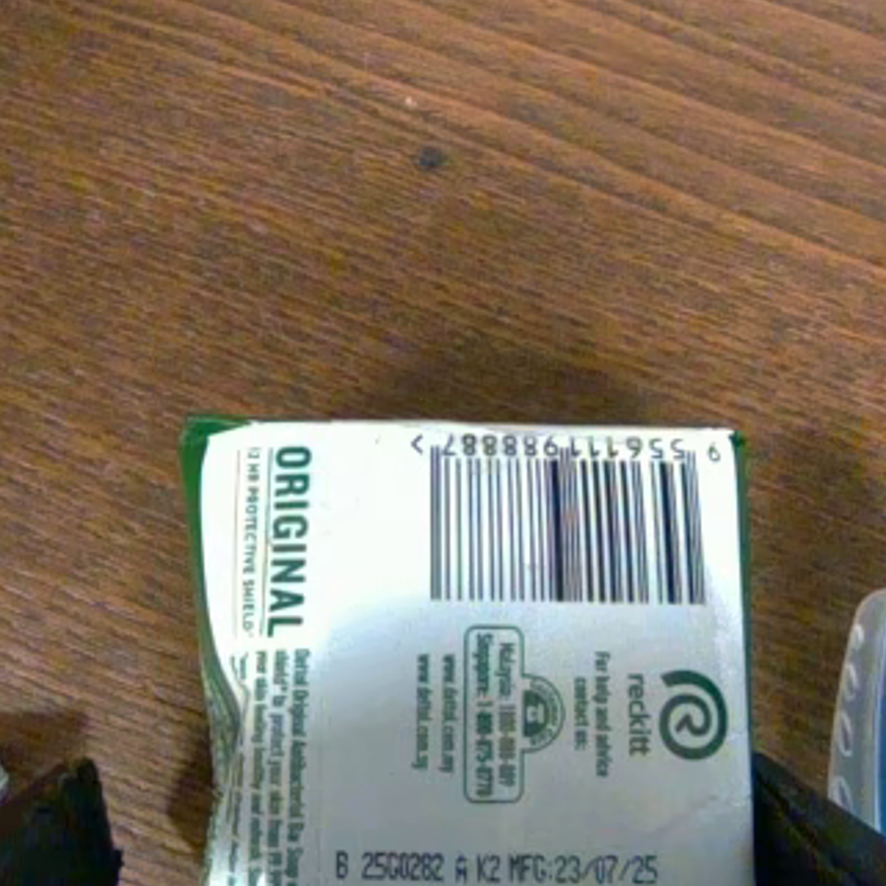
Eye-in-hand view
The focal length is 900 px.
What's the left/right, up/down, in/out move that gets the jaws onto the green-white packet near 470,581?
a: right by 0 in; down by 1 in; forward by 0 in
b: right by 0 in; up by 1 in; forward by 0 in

b

